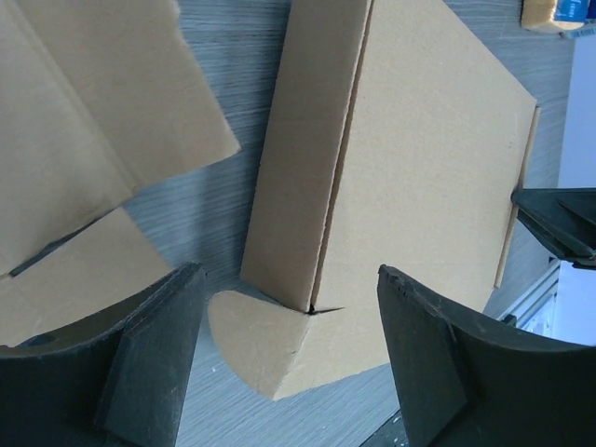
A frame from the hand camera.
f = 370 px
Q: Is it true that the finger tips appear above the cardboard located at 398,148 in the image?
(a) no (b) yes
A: (a)
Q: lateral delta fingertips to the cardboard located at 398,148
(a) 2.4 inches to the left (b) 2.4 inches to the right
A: (b)
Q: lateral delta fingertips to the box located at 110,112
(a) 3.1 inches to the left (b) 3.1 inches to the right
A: (a)
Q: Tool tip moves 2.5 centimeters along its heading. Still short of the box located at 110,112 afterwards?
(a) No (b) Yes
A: (b)
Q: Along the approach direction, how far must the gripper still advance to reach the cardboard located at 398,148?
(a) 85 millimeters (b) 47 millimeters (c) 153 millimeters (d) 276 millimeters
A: (a)
